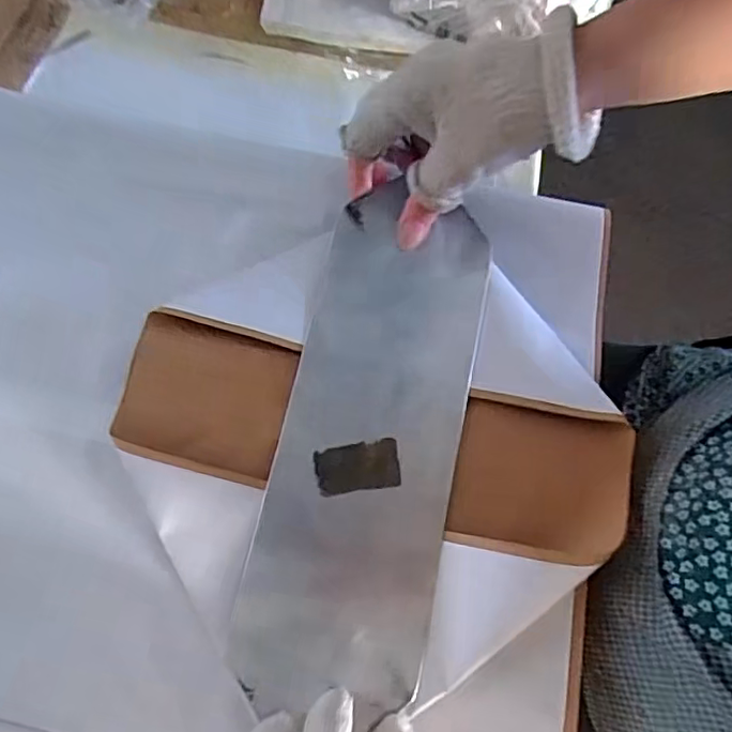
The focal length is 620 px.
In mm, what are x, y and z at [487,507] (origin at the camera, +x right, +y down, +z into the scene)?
(64, 75, 326)

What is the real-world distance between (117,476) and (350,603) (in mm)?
140

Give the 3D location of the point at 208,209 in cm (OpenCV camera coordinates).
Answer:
(-10.0, -9.9, 39.4)

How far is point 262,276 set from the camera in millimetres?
368

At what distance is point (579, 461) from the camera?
0.337 m

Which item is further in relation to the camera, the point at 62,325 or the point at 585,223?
the point at 585,223

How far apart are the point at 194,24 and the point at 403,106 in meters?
0.241

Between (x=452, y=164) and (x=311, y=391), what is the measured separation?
145 mm

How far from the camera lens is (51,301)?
1.176 feet

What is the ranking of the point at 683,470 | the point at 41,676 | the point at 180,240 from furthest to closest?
the point at 180,240 > the point at 683,470 > the point at 41,676

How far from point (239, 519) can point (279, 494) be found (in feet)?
0.079

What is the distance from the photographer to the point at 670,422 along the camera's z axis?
0.377 meters

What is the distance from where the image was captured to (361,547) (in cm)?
32.3

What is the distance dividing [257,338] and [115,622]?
16.4 centimetres

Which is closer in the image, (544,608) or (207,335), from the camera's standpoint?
(544,608)

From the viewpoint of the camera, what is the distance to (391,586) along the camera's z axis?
12.57 inches

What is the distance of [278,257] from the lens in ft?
1.234

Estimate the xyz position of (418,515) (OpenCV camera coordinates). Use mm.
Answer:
(28, 80, 328)

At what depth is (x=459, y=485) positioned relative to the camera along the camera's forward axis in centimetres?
33.4

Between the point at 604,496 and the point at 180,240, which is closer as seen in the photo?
the point at 604,496

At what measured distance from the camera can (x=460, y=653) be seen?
0.307 meters

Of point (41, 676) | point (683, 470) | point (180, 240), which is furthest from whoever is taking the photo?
point (180, 240)

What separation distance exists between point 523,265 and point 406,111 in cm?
11.8
